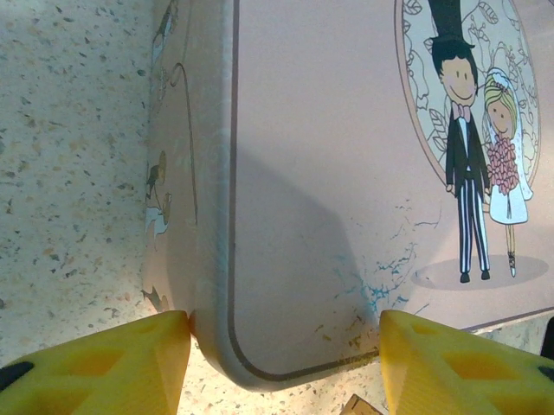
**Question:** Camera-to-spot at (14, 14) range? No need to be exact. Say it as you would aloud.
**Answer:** One hundred twenty-five millimetres

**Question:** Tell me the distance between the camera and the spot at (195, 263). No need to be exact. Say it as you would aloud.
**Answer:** Eighty-eight millimetres

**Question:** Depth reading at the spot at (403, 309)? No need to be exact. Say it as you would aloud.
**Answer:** One hundred seven millimetres

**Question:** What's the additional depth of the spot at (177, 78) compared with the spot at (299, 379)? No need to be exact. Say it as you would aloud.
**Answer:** Twenty-eight millimetres

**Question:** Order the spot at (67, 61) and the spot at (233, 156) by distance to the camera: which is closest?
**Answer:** The spot at (233, 156)

